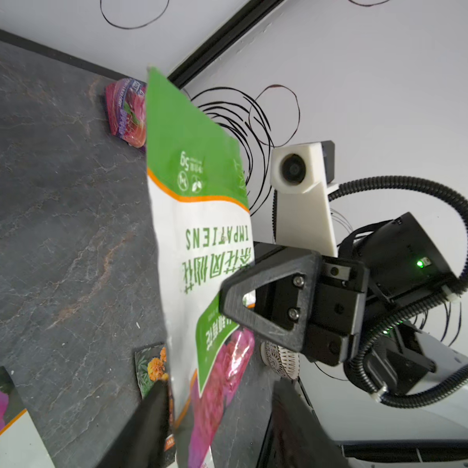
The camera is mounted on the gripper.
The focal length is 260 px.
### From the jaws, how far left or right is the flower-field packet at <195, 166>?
0.4 inches to the left

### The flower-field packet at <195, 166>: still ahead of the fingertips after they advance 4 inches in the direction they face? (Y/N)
N

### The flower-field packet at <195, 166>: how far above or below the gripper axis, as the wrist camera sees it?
2.5 inches up

